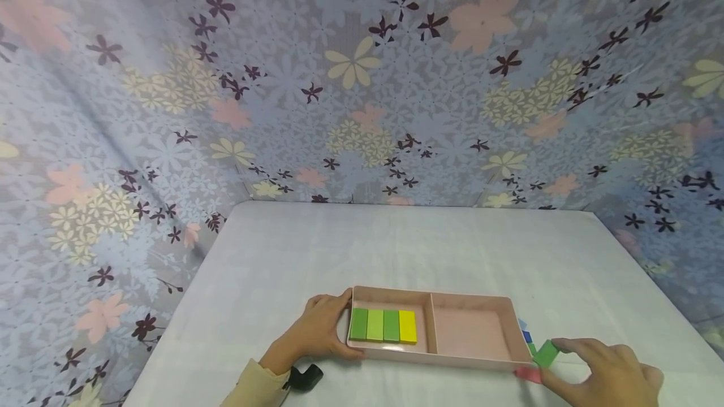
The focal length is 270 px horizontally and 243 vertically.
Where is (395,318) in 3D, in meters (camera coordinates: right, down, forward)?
(0.079, 0.244, 0.519)

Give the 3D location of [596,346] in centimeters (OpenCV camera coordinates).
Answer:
(33.1, 21.8, 37.3)

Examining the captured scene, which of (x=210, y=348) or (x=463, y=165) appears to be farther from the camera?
(x=463, y=165)

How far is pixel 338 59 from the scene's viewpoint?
0.451 m

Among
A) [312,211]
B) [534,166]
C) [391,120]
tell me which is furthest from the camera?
[312,211]

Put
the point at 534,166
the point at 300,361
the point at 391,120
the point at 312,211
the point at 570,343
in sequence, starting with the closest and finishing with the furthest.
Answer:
the point at 570,343
the point at 300,361
the point at 391,120
the point at 534,166
the point at 312,211

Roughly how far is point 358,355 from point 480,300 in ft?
0.839

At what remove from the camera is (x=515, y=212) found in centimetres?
76.5

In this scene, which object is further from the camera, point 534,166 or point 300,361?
point 534,166

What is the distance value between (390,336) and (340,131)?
448mm

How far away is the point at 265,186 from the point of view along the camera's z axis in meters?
0.749

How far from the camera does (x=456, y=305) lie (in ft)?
1.751

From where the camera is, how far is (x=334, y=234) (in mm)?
704

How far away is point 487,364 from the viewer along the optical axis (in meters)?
0.451

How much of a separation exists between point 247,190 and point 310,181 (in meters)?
0.196

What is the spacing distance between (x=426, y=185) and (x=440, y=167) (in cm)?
6.9

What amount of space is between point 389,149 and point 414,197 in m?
0.201

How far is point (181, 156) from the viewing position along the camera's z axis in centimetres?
59.2

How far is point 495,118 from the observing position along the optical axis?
0.519m

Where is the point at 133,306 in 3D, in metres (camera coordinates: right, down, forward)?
(-0.406, 0.211, 0.504)

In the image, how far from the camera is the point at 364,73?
0.463 meters

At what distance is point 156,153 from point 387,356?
1.964ft

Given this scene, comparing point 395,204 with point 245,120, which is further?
point 395,204
